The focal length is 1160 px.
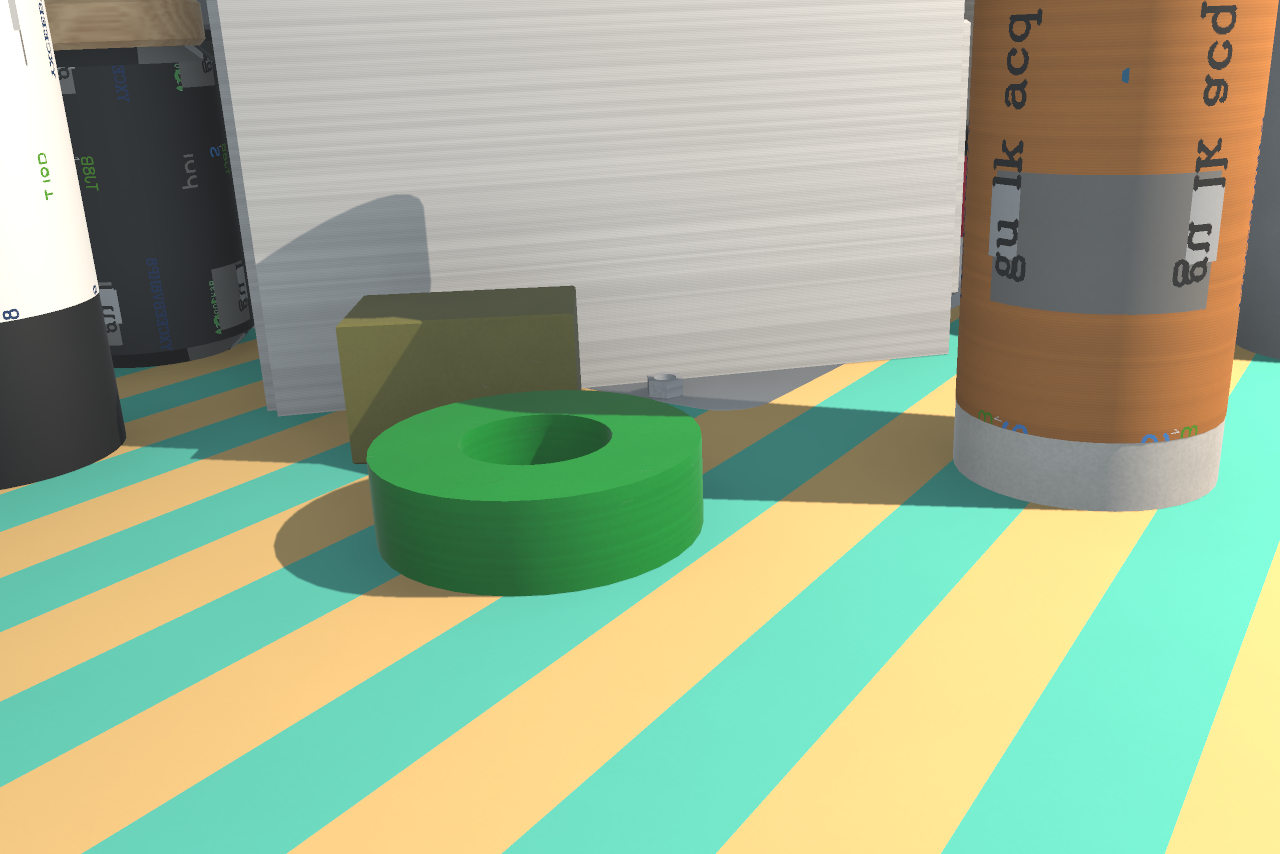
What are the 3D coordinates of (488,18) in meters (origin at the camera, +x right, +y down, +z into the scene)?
(-0.040, -0.107, 0.306)

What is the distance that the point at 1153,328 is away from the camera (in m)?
0.229

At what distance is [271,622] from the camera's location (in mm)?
209

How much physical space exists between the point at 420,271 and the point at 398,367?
0.052 m

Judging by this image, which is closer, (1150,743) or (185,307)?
(1150,743)

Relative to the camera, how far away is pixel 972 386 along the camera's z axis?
0.837 feet

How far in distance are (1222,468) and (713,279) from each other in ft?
0.472

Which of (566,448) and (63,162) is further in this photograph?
(63,162)

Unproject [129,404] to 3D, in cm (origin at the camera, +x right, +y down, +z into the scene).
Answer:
(-15.1, -0.7, 34.5)

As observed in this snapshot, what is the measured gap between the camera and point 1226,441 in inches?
10.95

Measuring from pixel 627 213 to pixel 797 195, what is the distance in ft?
0.164

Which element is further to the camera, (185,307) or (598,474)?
(185,307)

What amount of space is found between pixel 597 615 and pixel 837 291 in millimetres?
172

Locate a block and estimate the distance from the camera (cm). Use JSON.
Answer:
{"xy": [452, 352], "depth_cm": 27.9}

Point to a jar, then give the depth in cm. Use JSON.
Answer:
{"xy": [153, 177], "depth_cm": 36.5}

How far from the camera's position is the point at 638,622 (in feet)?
0.669

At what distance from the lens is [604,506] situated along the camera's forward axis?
213mm

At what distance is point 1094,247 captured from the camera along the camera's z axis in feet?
0.741

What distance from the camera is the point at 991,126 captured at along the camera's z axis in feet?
0.773
